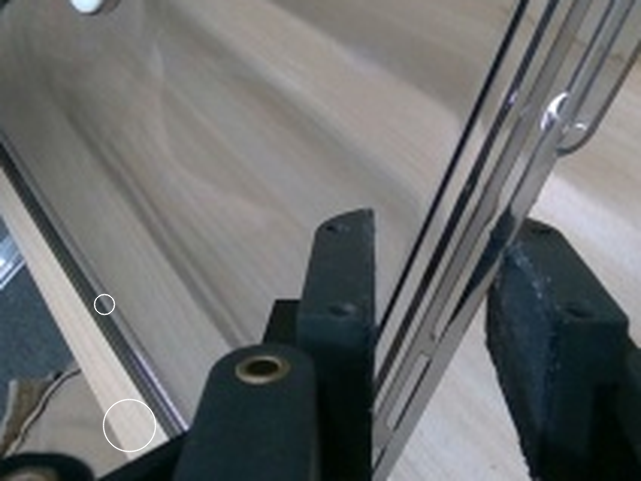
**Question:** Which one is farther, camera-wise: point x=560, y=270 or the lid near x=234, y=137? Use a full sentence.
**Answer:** Between point x=560, y=270 and the lid near x=234, y=137, the object deeper in the scene is the lid near x=234, y=137.

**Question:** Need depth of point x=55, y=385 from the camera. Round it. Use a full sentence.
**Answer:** Point x=55, y=385 is at a depth of 32 cm.

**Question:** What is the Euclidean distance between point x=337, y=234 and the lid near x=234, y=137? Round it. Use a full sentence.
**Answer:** From point x=337, y=234 to the lid near x=234, y=137 it is 18 cm.

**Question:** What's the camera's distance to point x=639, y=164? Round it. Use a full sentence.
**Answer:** The range from the camera to point x=639, y=164 is 19 cm.

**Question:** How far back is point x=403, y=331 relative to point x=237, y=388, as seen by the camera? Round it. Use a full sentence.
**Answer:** In this image, point x=403, y=331 is behind point x=237, y=388 by roughly 3 cm.

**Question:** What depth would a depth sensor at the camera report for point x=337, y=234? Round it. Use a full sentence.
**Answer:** From the viewpoint of this photo, point x=337, y=234 is 10 cm away.

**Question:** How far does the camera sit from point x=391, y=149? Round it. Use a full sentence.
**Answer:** Point x=391, y=149 sits 23 cm from the camera.

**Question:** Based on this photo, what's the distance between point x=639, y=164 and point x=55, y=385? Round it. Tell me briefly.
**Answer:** Straight-line distance, point x=639, y=164 to point x=55, y=385: 27 cm.

